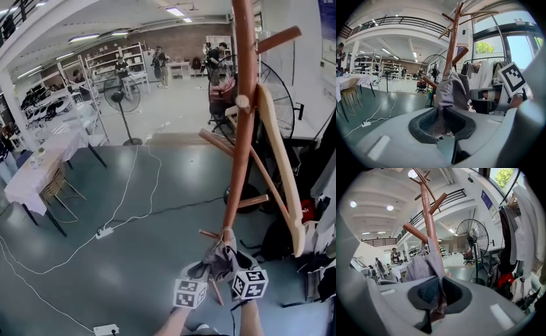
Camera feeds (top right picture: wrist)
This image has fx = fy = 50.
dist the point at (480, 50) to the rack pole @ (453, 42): 171 cm
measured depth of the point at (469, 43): 113 cm
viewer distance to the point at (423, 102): 159 cm
